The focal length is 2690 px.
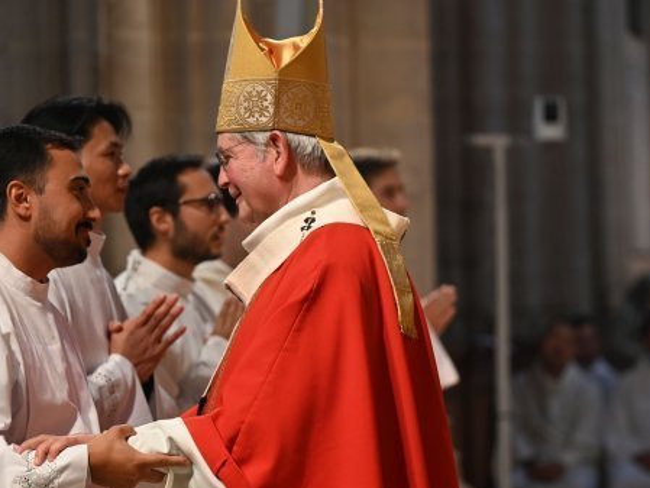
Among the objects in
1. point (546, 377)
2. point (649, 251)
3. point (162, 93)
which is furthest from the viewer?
point (649, 251)

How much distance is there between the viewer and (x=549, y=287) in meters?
20.2

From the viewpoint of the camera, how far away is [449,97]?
66.2ft

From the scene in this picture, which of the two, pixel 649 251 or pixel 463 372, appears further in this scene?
pixel 649 251

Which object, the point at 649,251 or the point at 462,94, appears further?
the point at 649,251

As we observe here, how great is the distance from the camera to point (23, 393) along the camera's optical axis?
616 centimetres

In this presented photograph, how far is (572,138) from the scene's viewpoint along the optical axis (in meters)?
20.3

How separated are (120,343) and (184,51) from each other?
4.66 meters

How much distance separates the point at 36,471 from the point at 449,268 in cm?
1417

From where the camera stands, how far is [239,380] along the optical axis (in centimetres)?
591

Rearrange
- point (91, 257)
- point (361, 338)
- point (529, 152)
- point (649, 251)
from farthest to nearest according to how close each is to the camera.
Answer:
point (649, 251), point (529, 152), point (91, 257), point (361, 338)

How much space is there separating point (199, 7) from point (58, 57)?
2.48 ft

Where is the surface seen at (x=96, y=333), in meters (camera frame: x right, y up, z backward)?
(-0.63, -0.25, -7.39)

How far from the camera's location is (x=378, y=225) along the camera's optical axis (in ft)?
20.3

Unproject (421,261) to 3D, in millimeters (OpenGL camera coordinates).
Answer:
(457, -82, -12688)

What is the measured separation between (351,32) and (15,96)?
6.03 ft

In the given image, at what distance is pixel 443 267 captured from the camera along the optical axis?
784 inches

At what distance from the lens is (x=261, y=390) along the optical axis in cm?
584

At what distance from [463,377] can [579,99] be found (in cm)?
405

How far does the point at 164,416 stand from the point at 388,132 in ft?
15.5

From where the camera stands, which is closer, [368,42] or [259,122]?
[259,122]

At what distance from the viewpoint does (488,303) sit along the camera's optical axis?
64.5ft

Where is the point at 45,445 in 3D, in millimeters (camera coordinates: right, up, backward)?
(-616, -444, -5929)
